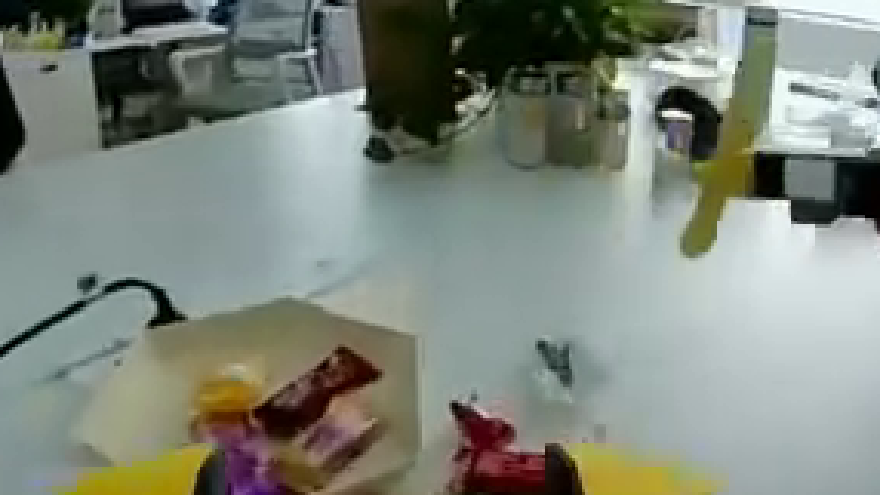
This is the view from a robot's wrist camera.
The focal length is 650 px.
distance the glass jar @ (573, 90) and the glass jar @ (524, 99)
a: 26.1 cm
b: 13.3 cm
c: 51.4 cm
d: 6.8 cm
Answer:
d
